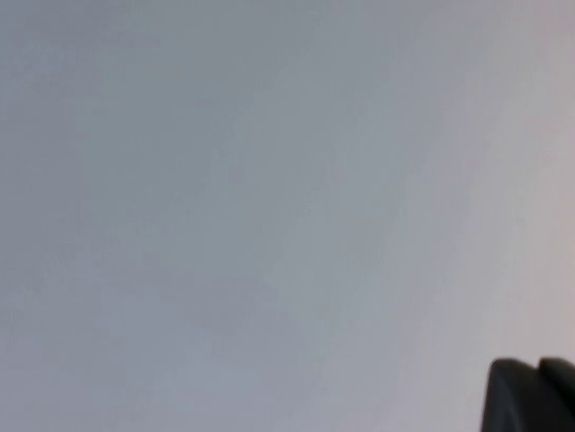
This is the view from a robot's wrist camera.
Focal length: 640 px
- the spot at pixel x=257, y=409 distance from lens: 555 mm.
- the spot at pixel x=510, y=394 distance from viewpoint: 102 mm.
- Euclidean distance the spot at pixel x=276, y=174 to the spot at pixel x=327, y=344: 155 mm.
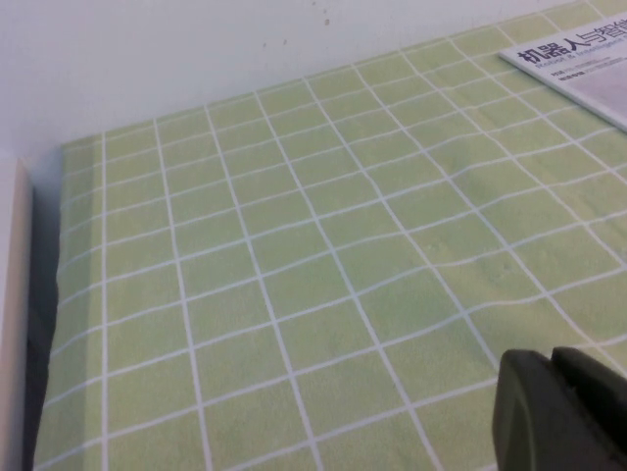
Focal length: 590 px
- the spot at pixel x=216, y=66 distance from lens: 573 mm.
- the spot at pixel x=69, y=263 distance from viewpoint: 435 mm.
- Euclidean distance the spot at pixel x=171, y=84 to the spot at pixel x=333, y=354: 355 mm.
